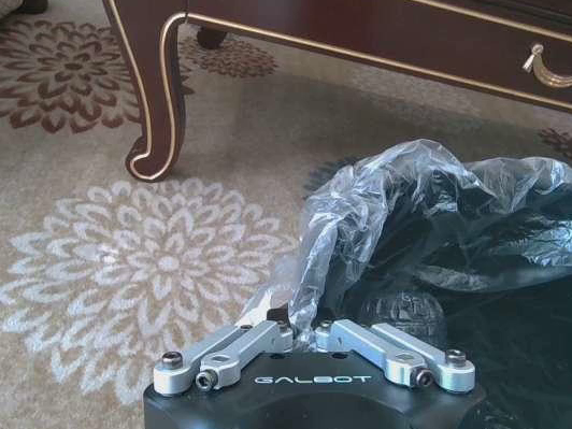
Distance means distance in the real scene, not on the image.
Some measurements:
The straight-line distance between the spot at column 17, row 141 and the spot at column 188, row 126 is 33.5 cm.
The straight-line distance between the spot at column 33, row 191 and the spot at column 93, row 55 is 55.0 cm.
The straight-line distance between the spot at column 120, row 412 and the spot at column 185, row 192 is 40.2 cm.
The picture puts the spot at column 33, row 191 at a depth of 69.2 cm.
